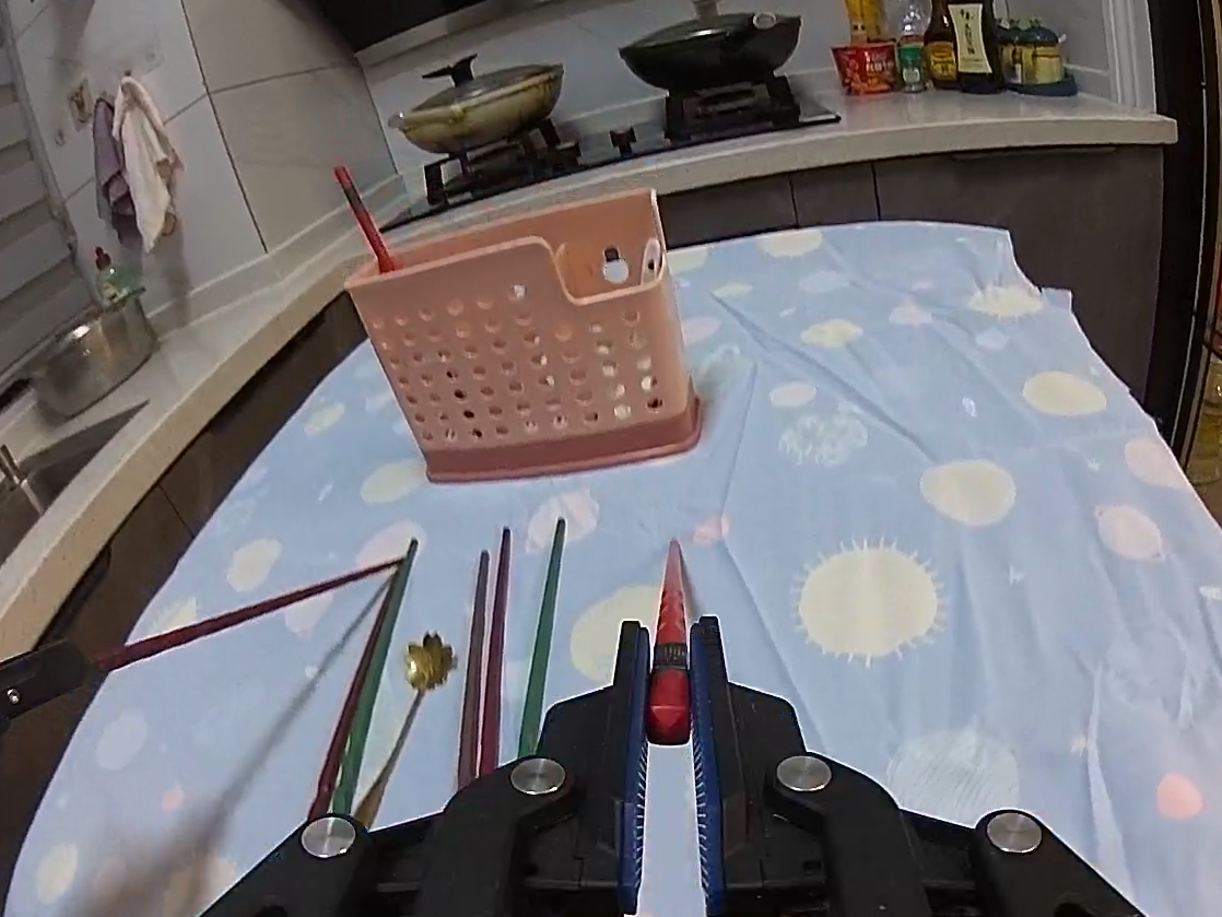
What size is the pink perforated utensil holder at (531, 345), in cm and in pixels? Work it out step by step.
True span ≈ 16.0 cm
Edge pixels: (496, 222), (549, 474)
Span in pixels = √((549 − 496)² + (474 − 222)²) = 258 px
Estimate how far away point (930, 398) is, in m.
0.390
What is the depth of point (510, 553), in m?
0.360
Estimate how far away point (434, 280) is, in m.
0.343
